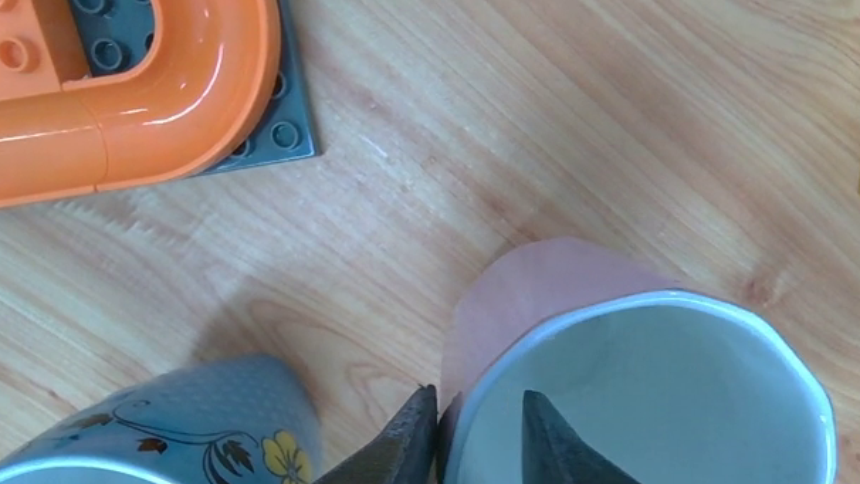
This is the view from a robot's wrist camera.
Which side of the pinkish cup located at (x=640, y=412) do I nudge, right or left, so it ends up farther from the middle of the image? Answer in JSON.
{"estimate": "left"}

Sweeping your eyes left to right across the picture, which one do you see second, the pinkish cup located at (x=640, y=412) or the blue cup located at (x=186, y=426)? Answer in JSON.
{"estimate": "the pinkish cup"}

